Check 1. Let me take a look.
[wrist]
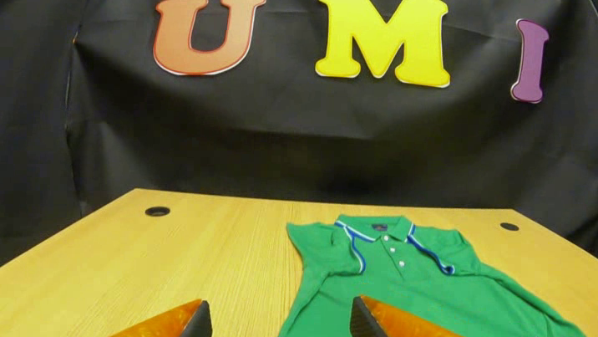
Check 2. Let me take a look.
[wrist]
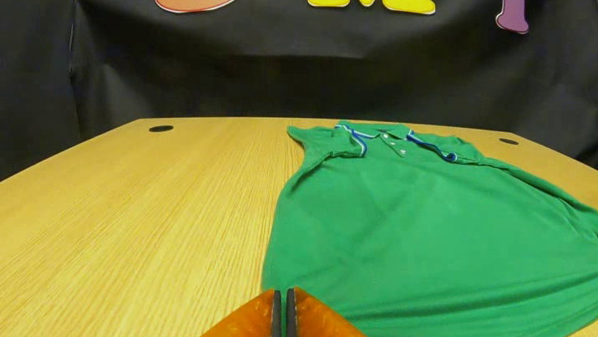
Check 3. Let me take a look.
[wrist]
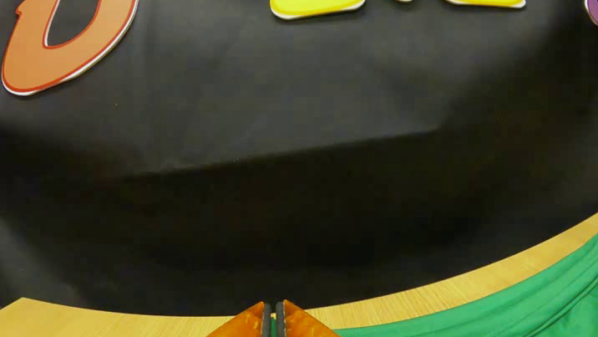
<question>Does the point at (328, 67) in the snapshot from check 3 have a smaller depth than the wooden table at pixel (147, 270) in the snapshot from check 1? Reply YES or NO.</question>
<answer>YES.</answer>
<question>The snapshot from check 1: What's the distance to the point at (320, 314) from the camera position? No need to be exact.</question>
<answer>26 centimeters.</answer>
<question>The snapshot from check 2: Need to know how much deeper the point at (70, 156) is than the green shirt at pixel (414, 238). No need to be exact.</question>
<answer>13 centimeters.</answer>
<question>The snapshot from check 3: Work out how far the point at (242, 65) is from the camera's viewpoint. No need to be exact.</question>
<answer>25 centimeters.</answer>
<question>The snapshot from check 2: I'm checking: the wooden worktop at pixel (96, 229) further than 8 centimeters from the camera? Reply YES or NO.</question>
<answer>YES.</answer>
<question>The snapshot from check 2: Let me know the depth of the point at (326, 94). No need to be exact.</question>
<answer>66 centimeters.</answer>
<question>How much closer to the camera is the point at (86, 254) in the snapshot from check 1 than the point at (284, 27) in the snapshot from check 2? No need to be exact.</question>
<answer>30 centimeters.</answer>
